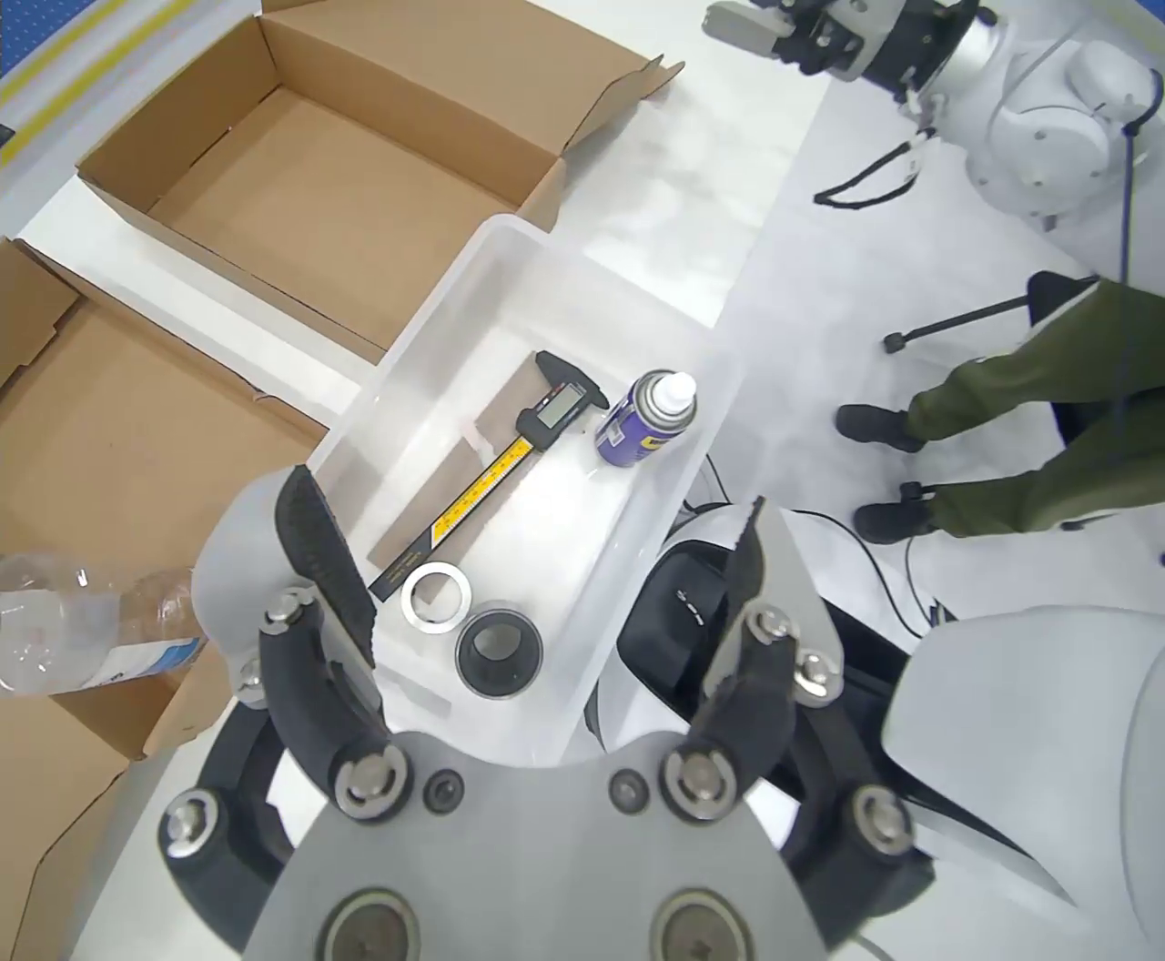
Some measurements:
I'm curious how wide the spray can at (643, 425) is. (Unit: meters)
Close to 0.04 meters.
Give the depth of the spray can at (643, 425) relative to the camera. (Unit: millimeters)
271 millimeters, roughly.
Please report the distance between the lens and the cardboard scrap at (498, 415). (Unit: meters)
That's 0.36 meters.
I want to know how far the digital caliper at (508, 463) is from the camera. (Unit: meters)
About 0.34 meters from the camera.
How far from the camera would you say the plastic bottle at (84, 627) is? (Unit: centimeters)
I'd say 18 centimeters.
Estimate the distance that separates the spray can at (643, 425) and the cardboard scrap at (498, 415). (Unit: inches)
Around 5 inches, point to point.
